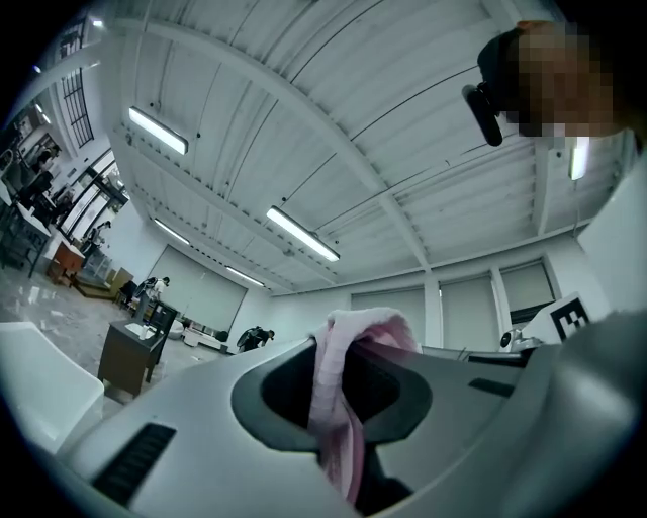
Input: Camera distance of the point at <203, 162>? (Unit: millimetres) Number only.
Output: 1589
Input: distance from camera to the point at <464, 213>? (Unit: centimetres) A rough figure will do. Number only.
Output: 143
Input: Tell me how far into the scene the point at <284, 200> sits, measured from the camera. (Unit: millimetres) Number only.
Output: 1968
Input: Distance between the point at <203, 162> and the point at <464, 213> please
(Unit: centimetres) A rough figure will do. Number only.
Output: 349
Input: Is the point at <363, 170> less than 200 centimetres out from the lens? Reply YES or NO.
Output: YES
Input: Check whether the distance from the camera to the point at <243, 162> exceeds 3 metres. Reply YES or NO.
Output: NO
